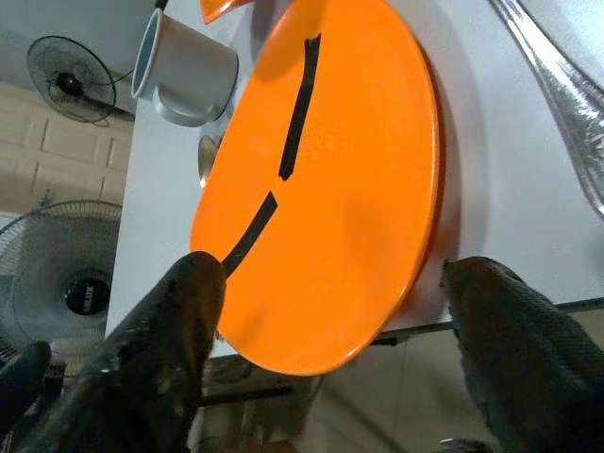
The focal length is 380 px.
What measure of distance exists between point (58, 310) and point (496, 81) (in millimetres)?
991

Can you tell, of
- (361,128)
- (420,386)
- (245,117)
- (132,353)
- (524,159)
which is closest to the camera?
(132,353)

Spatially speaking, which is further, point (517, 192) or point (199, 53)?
point (199, 53)

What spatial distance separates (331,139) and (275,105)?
0.082 meters

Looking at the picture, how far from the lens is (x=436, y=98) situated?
6.50 inches

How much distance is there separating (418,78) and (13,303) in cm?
97.7

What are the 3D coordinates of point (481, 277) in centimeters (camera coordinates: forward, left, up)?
(8.6, -4.1, -1.2)

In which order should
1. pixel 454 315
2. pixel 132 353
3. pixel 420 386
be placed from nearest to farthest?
pixel 132 353 → pixel 454 315 → pixel 420 386

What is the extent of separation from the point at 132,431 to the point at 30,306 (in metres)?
0.985

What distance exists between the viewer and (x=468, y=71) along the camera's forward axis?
0.156 meters

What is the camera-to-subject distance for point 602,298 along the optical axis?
109 mm

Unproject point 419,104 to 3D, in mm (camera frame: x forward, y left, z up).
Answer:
(163, -50, 51)

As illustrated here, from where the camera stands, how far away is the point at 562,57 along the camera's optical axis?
0.124 metres

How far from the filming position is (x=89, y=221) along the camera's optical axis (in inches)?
34.79

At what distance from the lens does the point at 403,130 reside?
0.170 m

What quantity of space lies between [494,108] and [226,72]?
292 mm

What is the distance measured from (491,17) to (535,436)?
15.1cm

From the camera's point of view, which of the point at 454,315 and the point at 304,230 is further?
the point at 304,230

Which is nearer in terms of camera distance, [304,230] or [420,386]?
[304,230]

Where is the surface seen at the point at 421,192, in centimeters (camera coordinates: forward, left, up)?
(15.4, -4.8, 1.2)

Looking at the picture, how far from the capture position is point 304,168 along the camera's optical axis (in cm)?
23.9

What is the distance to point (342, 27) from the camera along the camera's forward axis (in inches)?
8.83

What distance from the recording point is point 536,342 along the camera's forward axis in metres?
0.066
